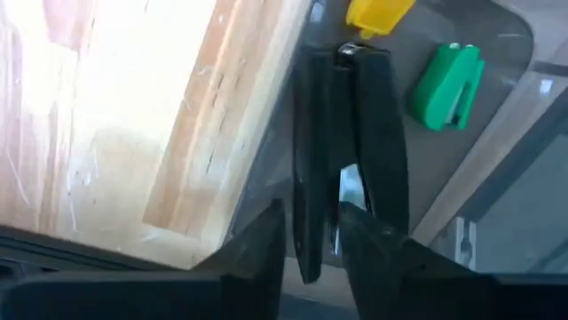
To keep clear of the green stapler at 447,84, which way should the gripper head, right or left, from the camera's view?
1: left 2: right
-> 1
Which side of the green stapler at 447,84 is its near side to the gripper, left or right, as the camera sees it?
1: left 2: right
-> 1
